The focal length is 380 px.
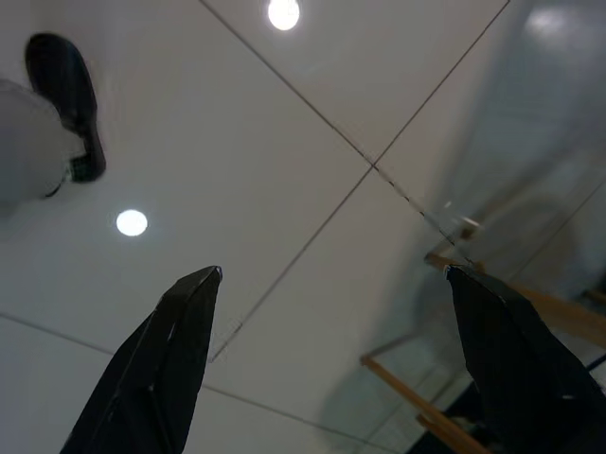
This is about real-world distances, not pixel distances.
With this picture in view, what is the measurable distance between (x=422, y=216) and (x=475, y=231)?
164mm

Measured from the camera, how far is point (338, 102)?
0.713m

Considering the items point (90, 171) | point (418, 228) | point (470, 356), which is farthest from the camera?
point (418, 228)

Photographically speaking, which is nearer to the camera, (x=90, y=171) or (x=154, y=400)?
(x=154, y=400)

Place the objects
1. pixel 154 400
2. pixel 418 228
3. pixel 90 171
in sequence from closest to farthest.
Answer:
1. pixel 154 400
2. pixel 90 171
3. pixel 418 228

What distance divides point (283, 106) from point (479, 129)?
45.7 centimetres

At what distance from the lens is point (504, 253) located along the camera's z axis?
3.226 ft

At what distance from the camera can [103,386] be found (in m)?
0.069

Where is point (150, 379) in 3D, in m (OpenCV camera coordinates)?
(-0.027, 0.028, 0.068)

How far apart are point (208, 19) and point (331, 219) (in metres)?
0.423

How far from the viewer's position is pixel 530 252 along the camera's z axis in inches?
39.69

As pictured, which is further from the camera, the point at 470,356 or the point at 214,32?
the point at 214,32

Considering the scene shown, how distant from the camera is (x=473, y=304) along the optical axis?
0.097 m

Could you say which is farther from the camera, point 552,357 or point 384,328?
point 384,328

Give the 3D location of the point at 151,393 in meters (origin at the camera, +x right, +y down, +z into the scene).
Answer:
(-0.027, 0.031, 0.068)

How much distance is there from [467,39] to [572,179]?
1.570 ft

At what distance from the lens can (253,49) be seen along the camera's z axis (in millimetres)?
634

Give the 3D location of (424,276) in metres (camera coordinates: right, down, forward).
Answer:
(0.295, 0.135, 0.935)

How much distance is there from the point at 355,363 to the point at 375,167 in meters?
0.488

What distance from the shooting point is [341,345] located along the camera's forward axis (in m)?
0.914

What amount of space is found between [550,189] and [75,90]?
3.401 feet

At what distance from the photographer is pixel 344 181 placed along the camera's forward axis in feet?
2.538

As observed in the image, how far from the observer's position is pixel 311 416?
0.961 meters
